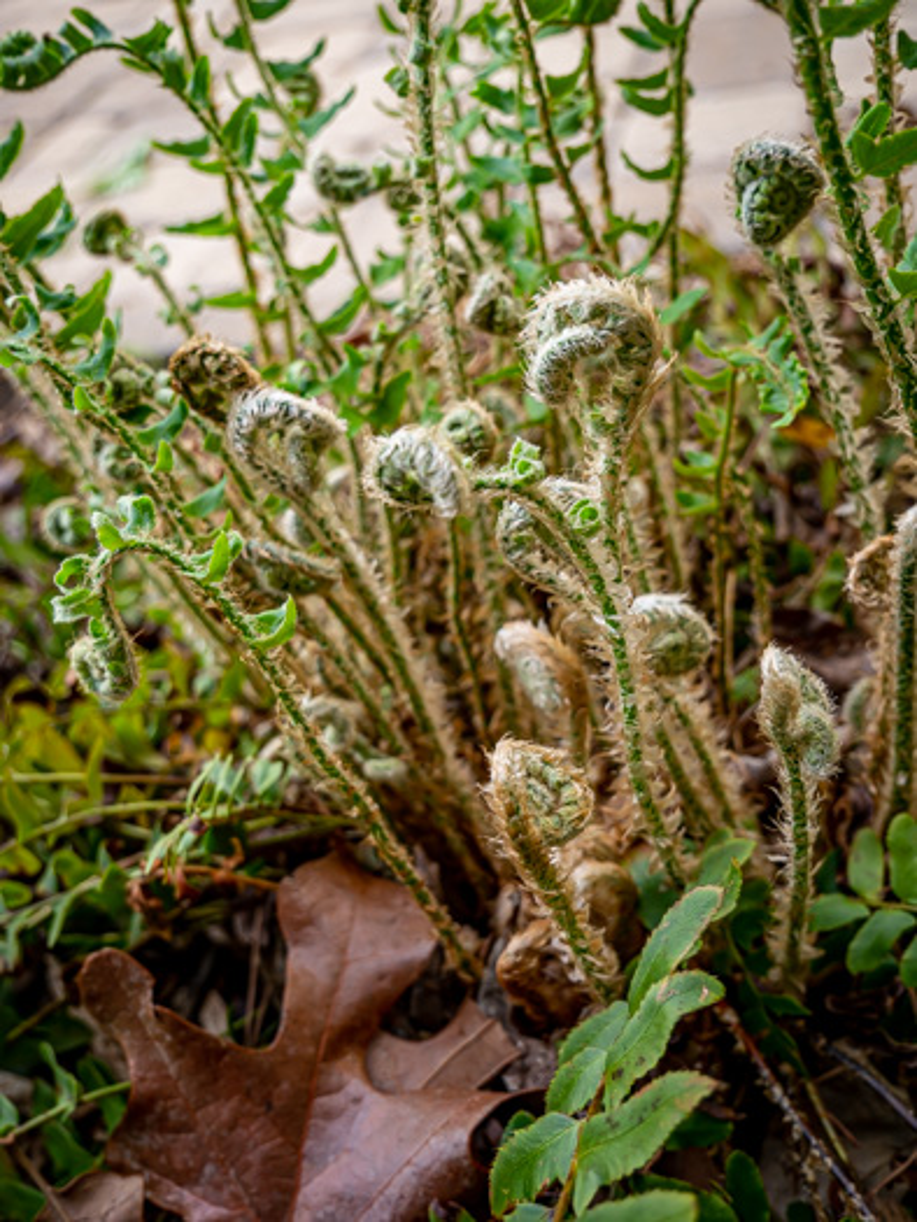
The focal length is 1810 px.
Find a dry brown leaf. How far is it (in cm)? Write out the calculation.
Location: (310, 1076)
Endpoints: (115, 1137), (496, 1029)
Size in pixels = √((496 - 115)² + (1137 - 1029)²) = 396 px
Actual size ≈ 13.2 cm
Distance from the camera = focal length × actual size / size in pixels = 1810 × 13.2 / 396 = 60.3 cm
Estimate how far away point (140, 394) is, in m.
0.612
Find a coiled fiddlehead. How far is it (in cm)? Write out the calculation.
Location: (799, 792)
Endpoints: (794, 659), (797, 988)
Size in pixels = √((797 - 794)² + (988 - 659)²) = 329 px
Actual size ≈ 9.0 cm
Distance from the camera = focal length × actual size / size in pixels = 1810 × 9.0 / 329 = 49.5 cm
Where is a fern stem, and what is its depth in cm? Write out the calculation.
Location: (329, 759)
Endpoints: (157, 541), (478, 974)
Size in pixels = √((478 - 157)² + (974 - 541)²) = 539 px
Actual size ≈ 16.5 cm
Distance from the camera = focal length × actual size / size in pixels = 1810 × 16.5 / 539 = 55.4 cm
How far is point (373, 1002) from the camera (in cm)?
62.2
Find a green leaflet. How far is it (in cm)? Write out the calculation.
Location: (634, 1132)
Endpoints: (573, 1190), (699, 1074)
Size in pixels = √((699 - 573)² + (1190 - 1074)²) = 171 px
Actual size ≈ 4.2 cm
Distance from the camera = focal length × actual size / size in pixels = 1810 × 4.2 / 171 = 44.5 cm
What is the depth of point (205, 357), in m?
0.536
